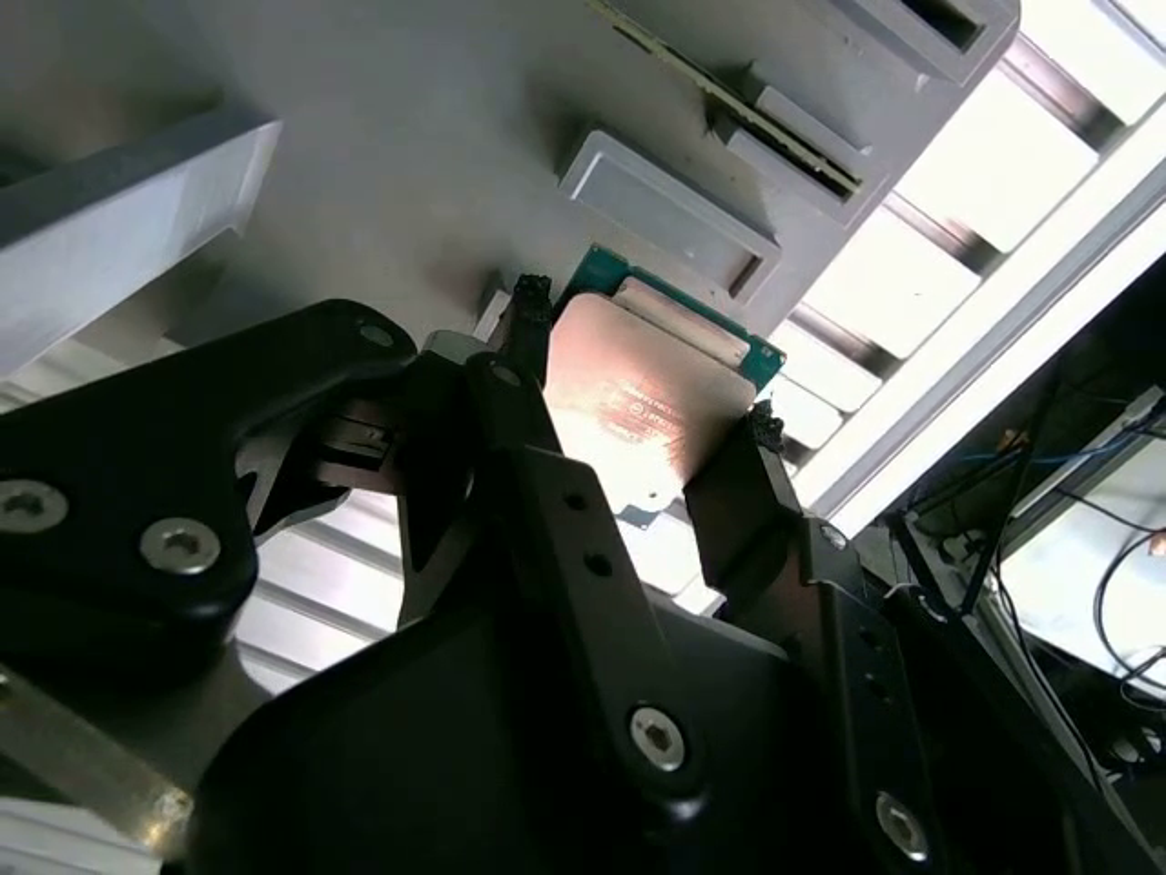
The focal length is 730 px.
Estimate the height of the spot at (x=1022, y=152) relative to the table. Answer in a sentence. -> The spot at (x=1022, y=152) is 0.0 in above the table.
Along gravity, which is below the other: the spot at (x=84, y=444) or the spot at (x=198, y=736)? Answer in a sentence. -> Of the spot at (x=84, y=444) and the spot at (x=198, y=736), the spot at (x=84, y=444) is lower.
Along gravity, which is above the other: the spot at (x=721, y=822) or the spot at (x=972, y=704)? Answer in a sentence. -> The one that's higher is the spot at (x=721, y=822).
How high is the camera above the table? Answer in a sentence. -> The lens's height over the table is 7.6 in.
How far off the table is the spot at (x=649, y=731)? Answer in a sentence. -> Relative to the table, the height of the spot at (x=649, y=731) is 6.1 in.
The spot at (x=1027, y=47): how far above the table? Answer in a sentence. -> Relative to the table, the height of the spot at (x=1027, y=47) is 0.0 in.
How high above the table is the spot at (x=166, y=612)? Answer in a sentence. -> The spot at (x=166, y=612) is 6.0 in above the table.
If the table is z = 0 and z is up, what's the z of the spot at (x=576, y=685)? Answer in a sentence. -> Measured up from the table, the spot at (x=576, y=685) is at 6.0 in.
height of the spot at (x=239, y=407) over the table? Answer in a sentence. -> Measured up from the table, the spot at (x=239, y=407) is at 4.9 in.
